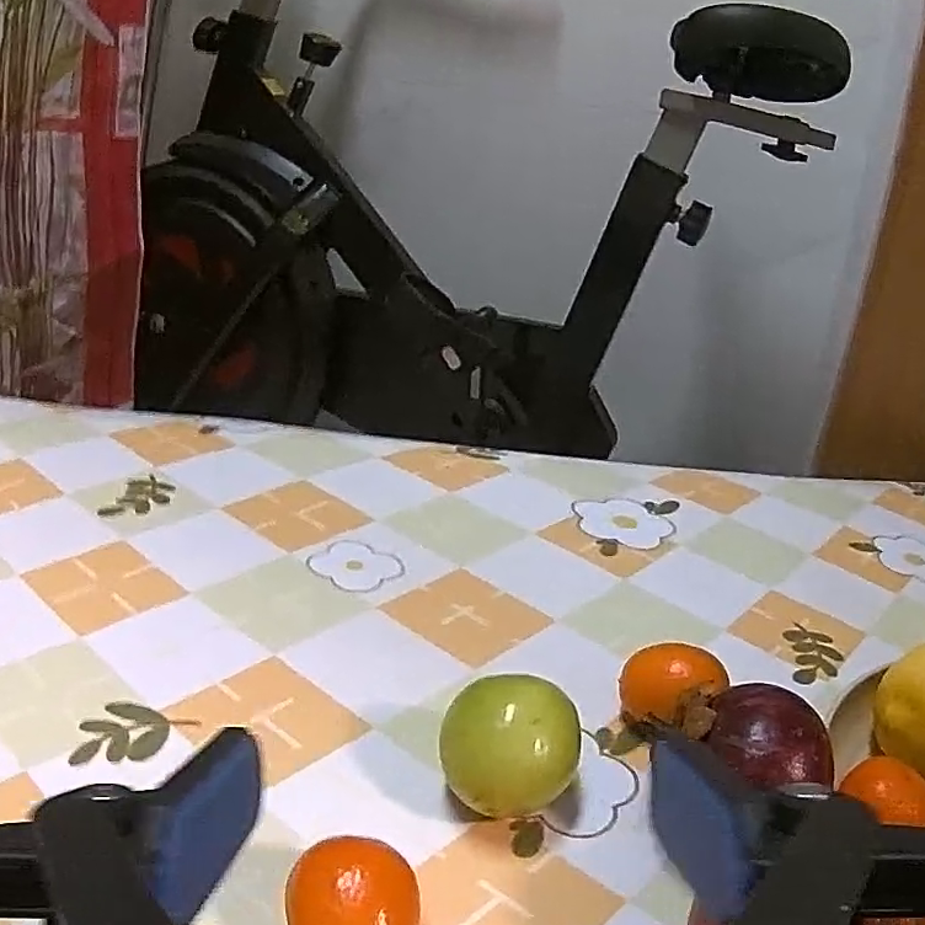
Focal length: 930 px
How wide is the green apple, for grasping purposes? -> 4.5 cm
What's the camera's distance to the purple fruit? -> 26.7 cm
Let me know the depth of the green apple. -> 28.0 cm
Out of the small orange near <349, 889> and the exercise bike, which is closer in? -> the small orange
